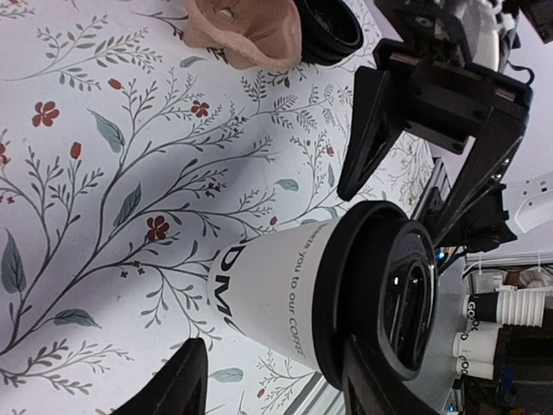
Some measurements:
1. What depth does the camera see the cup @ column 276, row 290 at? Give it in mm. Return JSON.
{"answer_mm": 112}
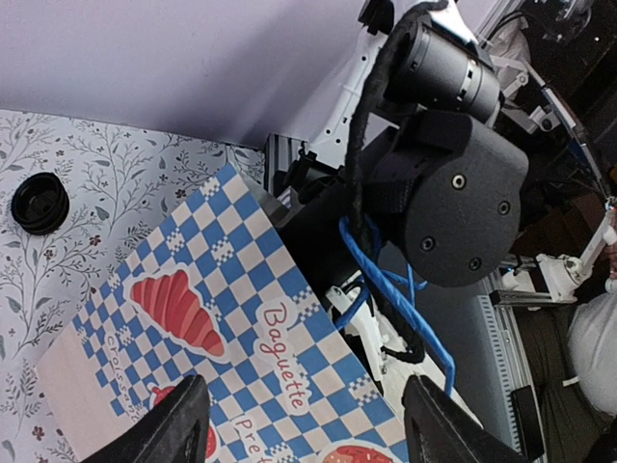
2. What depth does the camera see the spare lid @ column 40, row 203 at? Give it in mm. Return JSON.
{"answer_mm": 369}
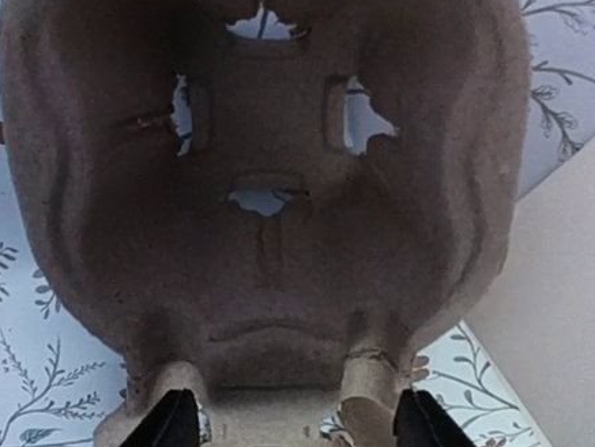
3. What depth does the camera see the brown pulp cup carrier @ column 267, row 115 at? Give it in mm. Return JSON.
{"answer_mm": 118}
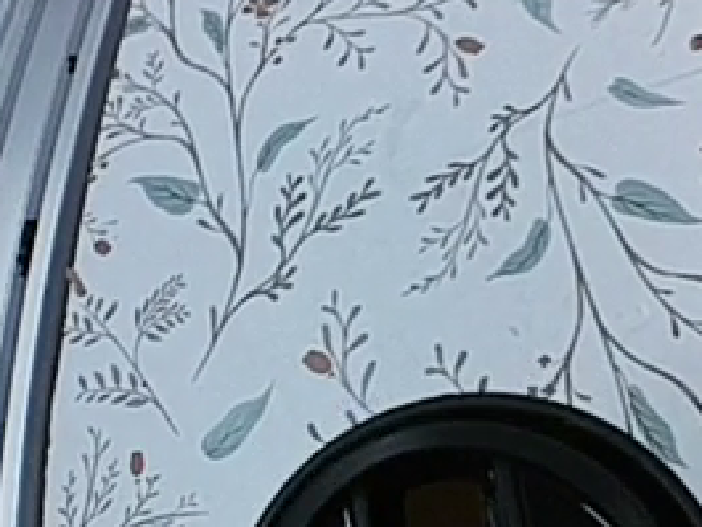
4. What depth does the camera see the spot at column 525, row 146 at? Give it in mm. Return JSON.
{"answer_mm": 305}
